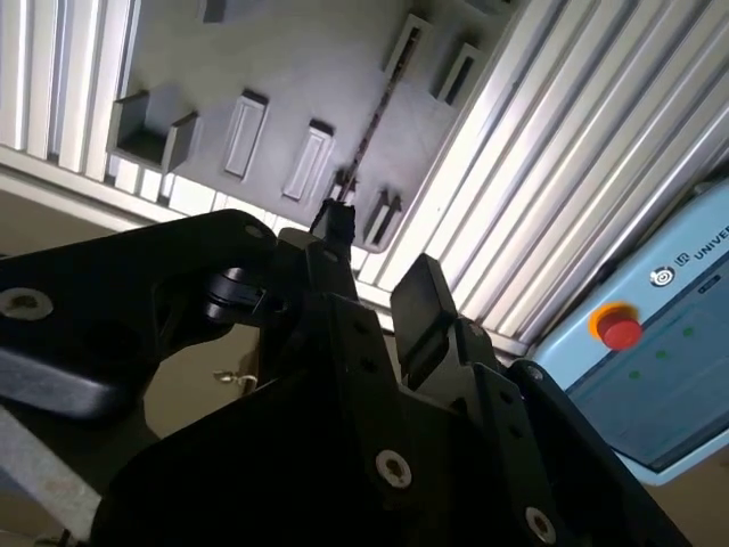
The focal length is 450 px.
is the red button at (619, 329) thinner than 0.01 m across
No
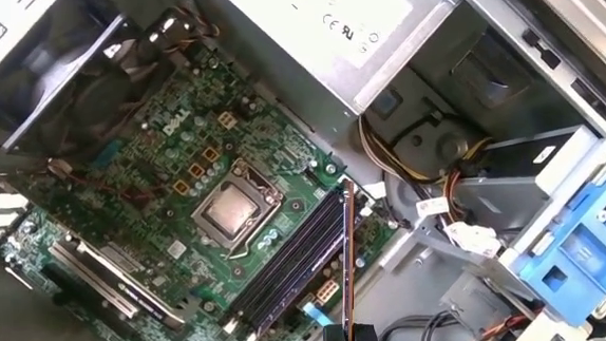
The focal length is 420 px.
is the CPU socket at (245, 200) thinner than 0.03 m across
No
